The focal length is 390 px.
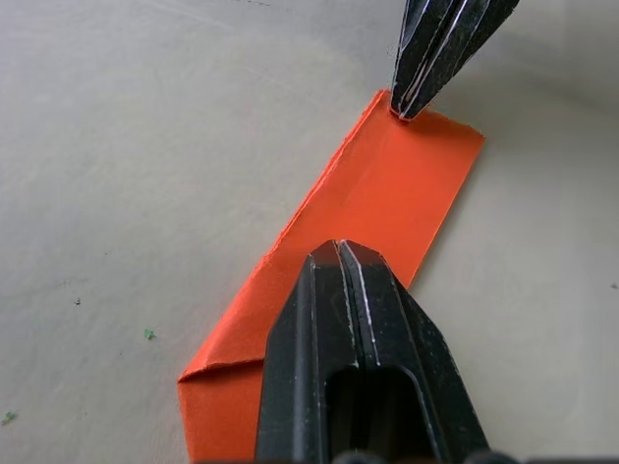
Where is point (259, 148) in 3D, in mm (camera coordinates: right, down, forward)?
(-15, -26, 119)

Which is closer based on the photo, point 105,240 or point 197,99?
point 105,240

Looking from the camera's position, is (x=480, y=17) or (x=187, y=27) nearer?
(x=480, y=17)

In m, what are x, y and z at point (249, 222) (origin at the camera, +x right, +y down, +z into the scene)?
(-0.017, -0.003, 0.107)

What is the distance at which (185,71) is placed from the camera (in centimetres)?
13.3

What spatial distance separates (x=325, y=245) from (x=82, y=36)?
0.120m

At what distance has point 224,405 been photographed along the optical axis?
7.9cm

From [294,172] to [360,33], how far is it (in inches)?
2.79

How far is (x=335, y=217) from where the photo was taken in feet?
0.356

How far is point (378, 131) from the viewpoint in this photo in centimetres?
12.9

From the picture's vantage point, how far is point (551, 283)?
0.112 m

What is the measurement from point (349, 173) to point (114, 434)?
0.295ft

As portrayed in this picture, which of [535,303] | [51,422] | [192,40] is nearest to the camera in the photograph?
[51,422]

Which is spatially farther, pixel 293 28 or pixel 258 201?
pixel 293 28

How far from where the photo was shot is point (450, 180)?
0.124m

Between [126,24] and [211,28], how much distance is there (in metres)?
0.031

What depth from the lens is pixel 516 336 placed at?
0.340ft

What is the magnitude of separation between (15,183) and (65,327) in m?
0.046

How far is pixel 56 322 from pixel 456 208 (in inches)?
4.46

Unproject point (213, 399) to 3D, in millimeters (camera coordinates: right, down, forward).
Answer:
(-20, 35, 81)

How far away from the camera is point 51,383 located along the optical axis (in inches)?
3.27

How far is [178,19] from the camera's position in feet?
0.472

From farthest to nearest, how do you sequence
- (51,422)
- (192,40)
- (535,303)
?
(192,40)
(535,303)
(51,422)
